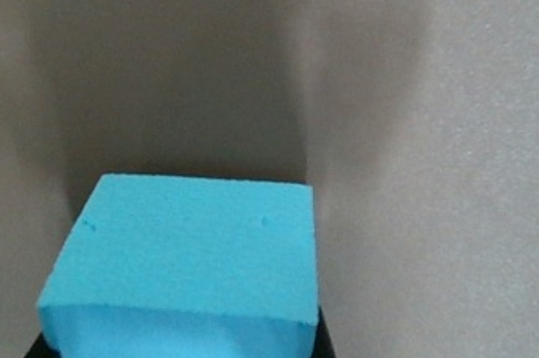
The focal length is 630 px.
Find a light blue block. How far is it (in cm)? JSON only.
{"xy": [179, 299], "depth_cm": 12.4}
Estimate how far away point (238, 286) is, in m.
0.128
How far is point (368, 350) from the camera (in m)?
0.194
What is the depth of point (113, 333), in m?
0.125
